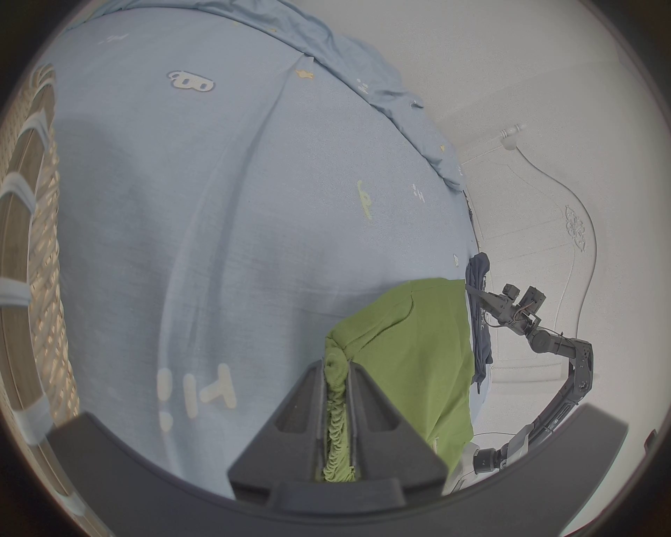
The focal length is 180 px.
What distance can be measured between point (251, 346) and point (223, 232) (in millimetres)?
70

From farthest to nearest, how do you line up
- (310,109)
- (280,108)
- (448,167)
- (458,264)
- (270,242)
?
(448,167) > (458,264) > (310,109) > (280,108) > (270,242)

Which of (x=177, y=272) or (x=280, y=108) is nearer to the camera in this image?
(x=177, y=272)

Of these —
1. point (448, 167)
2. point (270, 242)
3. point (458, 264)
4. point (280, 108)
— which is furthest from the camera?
point (448, 167)

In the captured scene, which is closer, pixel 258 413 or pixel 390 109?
pixel 258 413

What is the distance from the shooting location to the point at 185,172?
0.280 ft

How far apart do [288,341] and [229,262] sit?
0.06 meters

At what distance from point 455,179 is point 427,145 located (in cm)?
23.0

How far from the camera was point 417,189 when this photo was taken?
0.34 meters

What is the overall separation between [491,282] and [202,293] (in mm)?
1099

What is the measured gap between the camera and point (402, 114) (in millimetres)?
371

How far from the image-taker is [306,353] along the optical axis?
0.12 meters

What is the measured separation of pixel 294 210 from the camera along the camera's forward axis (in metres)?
0.14

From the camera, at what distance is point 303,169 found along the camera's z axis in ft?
0.50

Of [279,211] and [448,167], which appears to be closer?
[279,211]

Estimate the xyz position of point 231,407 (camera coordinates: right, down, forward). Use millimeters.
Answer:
(-59, 78, 77)

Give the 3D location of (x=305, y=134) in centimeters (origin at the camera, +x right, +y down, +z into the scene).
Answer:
(-3.2, -14.4, 16.4)

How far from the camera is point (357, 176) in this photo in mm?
206

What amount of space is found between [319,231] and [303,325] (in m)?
0.08

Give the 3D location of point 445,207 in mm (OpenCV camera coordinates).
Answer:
(339, -189, 490)

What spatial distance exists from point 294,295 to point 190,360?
0.07 m

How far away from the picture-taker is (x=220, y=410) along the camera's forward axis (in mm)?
73

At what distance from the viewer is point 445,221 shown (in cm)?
44.1
